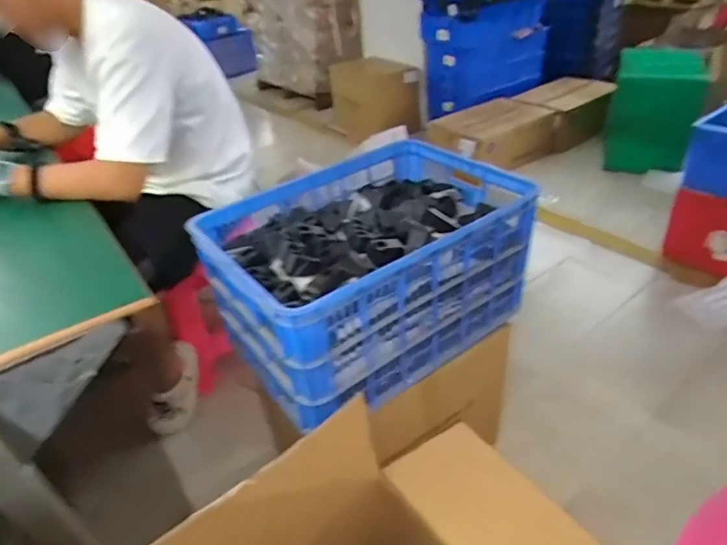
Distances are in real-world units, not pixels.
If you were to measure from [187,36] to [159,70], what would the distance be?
146mm

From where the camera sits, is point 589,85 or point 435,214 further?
point 589,85

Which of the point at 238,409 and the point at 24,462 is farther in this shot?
the point at 238,409

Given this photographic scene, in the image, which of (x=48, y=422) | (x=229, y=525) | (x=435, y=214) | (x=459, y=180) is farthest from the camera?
(x=459, y=180)

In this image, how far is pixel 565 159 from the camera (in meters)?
2.409

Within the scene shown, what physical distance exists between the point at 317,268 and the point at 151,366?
720 millimetres

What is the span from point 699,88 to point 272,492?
215.3cm

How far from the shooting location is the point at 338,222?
3.270 ft

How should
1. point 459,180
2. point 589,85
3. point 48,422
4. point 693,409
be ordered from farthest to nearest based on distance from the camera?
point 589,85 → point 693,409 → point 459,180 → point 48,422

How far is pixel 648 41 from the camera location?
214.4cm

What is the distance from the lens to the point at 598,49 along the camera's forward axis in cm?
245.4

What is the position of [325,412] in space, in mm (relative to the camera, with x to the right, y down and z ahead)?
(-65, 239, 832)

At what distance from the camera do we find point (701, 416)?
126.1cm

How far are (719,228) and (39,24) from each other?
72.37 inches

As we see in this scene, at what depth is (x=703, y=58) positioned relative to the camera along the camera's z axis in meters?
1.889

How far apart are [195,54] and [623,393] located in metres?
1.404

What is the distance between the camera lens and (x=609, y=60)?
96.31 inches

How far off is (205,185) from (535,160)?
1.727 metres

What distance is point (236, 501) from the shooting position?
2.025 feet

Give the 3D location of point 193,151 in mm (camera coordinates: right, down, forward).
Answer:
(-416, -296, 1197)

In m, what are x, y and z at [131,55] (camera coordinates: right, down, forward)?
(-0.456, -0.427, 0.961)

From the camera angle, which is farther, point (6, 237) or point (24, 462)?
point (6, 237)

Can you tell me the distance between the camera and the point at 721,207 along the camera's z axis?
141.7cm
